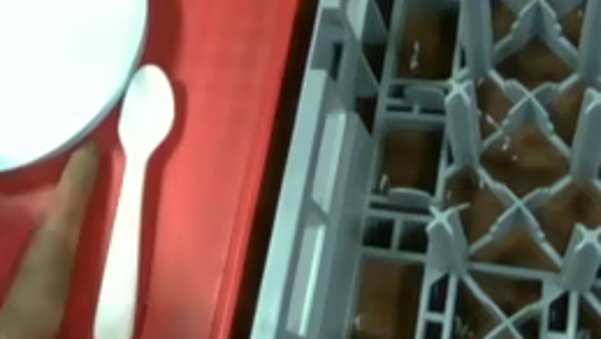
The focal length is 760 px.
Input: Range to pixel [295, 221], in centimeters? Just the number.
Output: 29.0
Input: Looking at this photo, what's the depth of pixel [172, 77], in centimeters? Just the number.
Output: 44.1
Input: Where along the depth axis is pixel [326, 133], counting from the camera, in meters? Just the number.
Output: 0.323
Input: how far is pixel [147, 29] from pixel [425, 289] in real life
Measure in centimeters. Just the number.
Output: 22.4
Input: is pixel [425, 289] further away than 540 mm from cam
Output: No
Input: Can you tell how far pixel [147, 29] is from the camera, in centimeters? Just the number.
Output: 44.5
